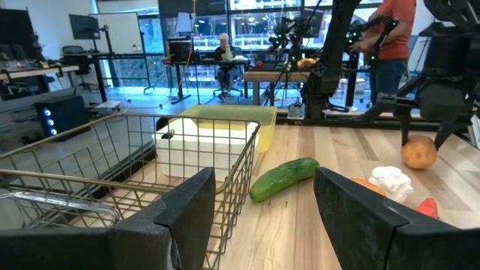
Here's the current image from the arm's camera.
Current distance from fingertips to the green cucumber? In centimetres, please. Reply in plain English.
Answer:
32.4 cm, roughly.
